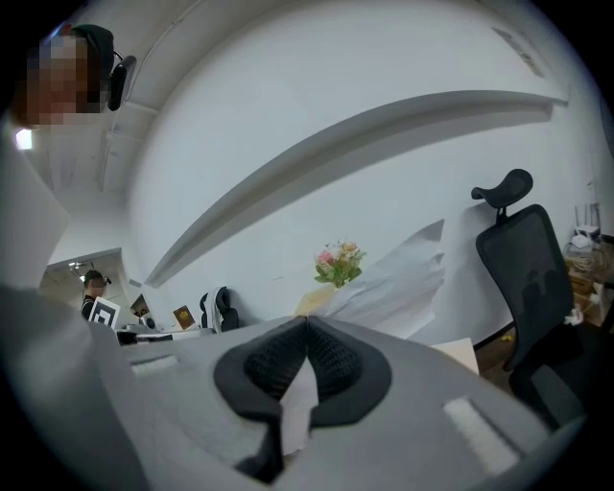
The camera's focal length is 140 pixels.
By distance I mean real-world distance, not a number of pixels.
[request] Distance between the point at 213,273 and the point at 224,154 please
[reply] 87.6 cm.
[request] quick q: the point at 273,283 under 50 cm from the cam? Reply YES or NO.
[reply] NO.
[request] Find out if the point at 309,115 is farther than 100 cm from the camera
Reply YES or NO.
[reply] NO.
